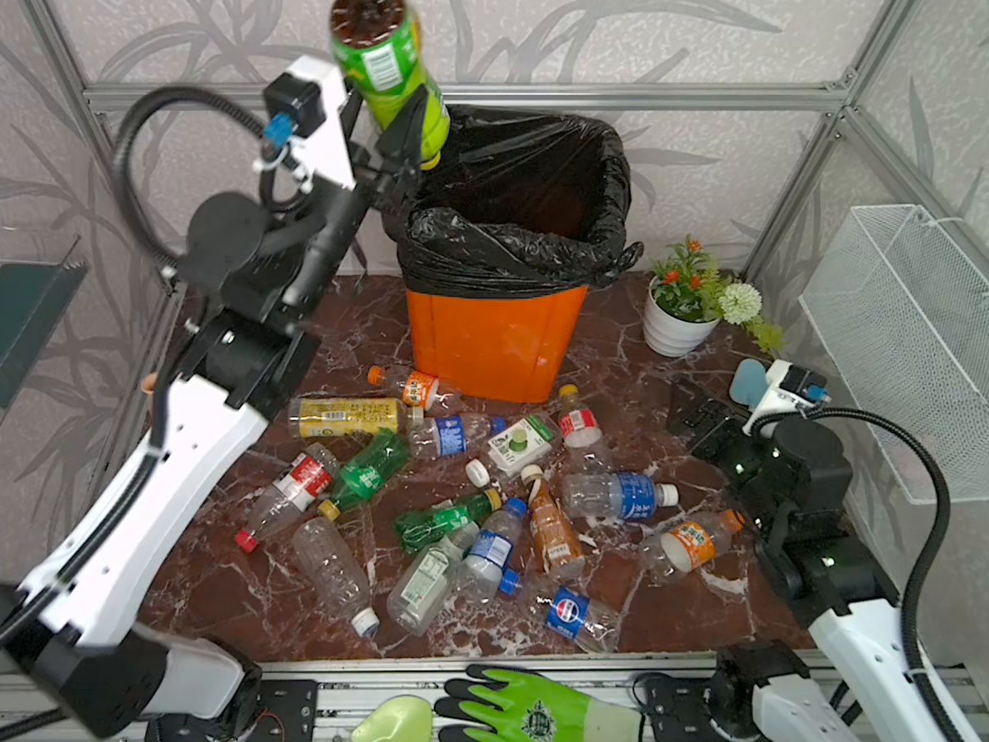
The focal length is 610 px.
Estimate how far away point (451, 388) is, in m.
1.006
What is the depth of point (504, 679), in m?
0.766
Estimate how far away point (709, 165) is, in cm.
109.0
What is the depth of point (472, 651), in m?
0.801
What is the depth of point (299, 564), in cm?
84.0
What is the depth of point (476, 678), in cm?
77.3
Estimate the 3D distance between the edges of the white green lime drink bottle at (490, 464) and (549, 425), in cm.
11.3
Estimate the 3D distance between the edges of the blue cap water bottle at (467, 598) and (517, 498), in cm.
16.2
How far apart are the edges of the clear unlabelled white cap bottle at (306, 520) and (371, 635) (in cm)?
17.4
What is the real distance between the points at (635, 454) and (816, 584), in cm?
45.8
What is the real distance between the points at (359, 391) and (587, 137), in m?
0.550
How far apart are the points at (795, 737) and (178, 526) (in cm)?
60.1
